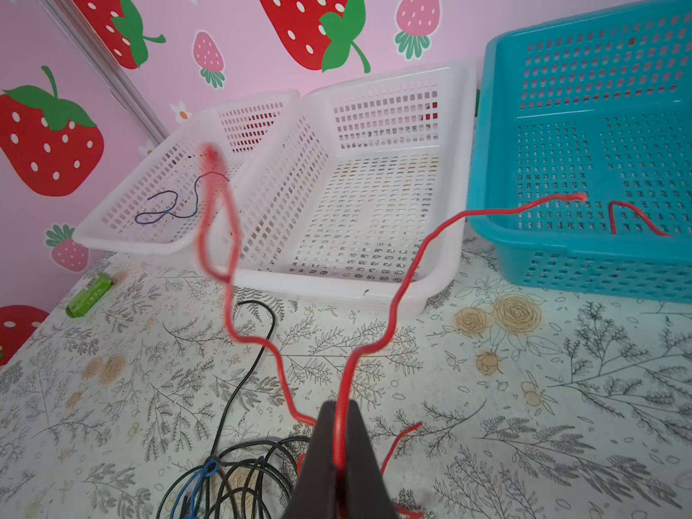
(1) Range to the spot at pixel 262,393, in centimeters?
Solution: 30.6 centimeters.
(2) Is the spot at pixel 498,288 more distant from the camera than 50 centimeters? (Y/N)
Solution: N.
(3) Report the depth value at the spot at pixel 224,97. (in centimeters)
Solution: 62.5 centimeters.
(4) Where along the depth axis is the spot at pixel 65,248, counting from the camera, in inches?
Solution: 22.7 inches.
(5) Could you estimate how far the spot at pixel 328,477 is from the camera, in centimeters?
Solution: 6.5 centimeters.
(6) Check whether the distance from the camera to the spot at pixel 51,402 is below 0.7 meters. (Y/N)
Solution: Y.
